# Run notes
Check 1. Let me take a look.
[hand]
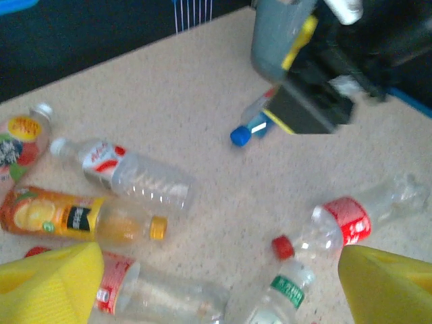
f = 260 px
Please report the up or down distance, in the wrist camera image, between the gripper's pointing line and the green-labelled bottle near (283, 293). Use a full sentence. In the wrist camera image, the vertical offset of the green-labelled bottle near (283, 293) from the gripper's pointing line is 19.8cm down.
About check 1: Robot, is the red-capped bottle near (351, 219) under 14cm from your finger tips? No
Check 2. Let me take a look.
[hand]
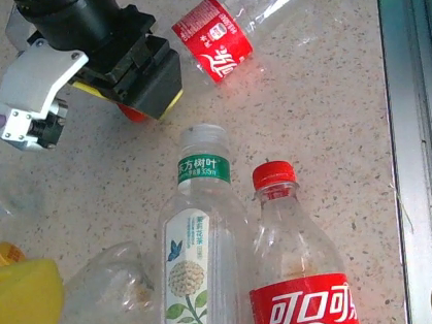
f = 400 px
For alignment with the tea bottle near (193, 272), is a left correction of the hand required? Yes
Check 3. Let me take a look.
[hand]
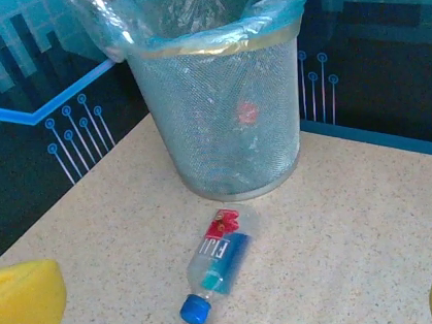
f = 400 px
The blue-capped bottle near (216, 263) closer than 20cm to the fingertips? No
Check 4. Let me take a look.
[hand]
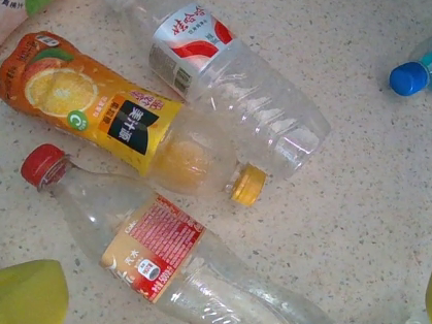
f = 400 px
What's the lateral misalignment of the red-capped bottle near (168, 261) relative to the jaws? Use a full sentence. To be in line with the red-capped bottle near (168, 261), the fingertips should slide 4.8cm to the left.
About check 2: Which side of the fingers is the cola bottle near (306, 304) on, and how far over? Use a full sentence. Centering the tool tip on the cola bottle near (306, 304) calls for a sideways translation of 3.5cm to the right.
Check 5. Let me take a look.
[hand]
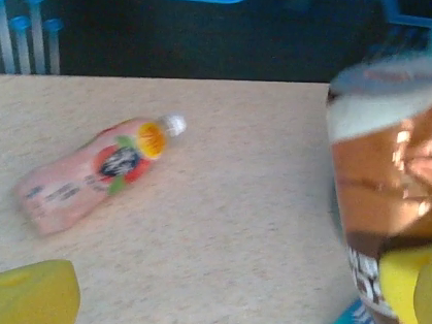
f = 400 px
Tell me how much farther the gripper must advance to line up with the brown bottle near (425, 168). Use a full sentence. Along the gripper's pointing direction, the brown bottle near (425, 168) lies ahead of the fingertips by 2.3cm.
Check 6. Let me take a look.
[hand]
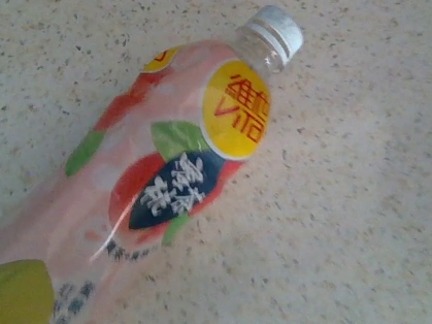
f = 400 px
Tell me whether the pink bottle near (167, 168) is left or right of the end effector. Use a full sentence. For alignment with the pink bottle near (167, 168), the direction of travel is left.
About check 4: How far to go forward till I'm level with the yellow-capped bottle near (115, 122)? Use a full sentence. For the fingertips to be even with the yellow-capped bottle near (115, 122), the arm must advance 18.5cm.
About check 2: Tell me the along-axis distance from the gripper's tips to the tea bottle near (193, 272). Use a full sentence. The along-axis distance from the fingertips to the tea bottle near (193, 272) works out to 11.5cm.
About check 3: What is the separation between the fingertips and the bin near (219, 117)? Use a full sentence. The straight-line distance between the gripper tips and the bin near (219, 117) is 43.2cm.
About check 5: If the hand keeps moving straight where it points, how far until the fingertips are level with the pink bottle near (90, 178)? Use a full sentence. The approach depth from the fingertips to the pink bottle near (90, 178) is about 28.8cm.
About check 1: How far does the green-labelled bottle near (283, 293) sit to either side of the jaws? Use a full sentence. To be in line with the green-labelled bottle near (283, 293), the fingertips should slide 7.4cm to the right.
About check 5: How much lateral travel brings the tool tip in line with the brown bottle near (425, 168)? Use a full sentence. Measured sideways from the fingers, the position of the brown bottle near (425, 168) is 4.7cm to the right.
